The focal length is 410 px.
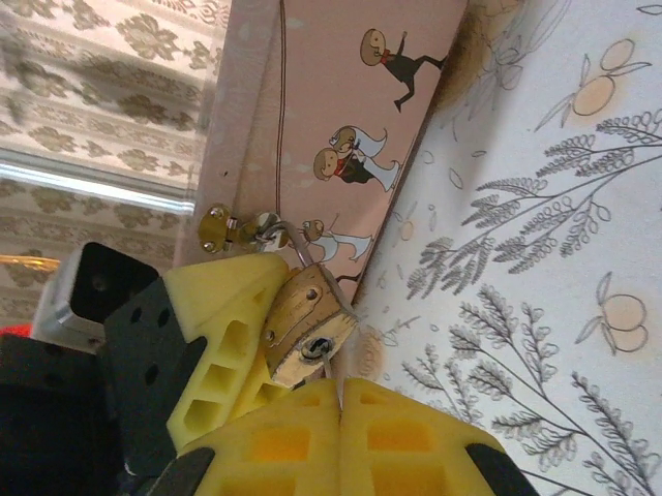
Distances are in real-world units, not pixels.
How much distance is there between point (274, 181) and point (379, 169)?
0.158ft

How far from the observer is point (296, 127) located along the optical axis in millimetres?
152

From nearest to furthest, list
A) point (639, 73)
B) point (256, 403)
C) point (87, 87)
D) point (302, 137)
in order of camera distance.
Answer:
point (639, 73)
point (256, 403)
point (302, 137)
point (87, 87)

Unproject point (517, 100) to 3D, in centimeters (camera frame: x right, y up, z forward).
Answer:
(6.3, 5.0, 13.7)

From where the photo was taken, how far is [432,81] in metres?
0.168

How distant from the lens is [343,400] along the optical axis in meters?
0.079

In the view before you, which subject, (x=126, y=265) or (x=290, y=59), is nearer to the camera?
(x=290, y=59)

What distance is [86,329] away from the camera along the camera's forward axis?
0.554ft

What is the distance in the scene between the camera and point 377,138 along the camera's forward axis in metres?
0.170

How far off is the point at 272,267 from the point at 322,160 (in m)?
0.056

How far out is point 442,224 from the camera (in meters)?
0.163

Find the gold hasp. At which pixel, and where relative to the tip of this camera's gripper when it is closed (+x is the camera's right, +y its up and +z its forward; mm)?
[217, 229], offset (-45, 42, 60)

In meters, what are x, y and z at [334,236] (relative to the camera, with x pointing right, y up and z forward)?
(0.000, 0.005, 0.185)

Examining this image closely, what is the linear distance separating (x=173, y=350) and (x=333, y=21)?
11.9 cm

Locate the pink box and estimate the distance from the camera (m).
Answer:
(341, 103), 0.156 m

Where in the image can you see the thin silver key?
(328, 368)

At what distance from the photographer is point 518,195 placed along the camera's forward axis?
13.0 centimetres

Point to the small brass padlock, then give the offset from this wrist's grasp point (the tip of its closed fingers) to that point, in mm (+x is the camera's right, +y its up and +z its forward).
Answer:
(303, 318), offset (-10, 15, 21)

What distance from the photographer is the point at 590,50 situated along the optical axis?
0.379ft

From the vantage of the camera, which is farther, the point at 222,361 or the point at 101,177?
the point at 101,177

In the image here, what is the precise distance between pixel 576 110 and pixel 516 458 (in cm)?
10.1
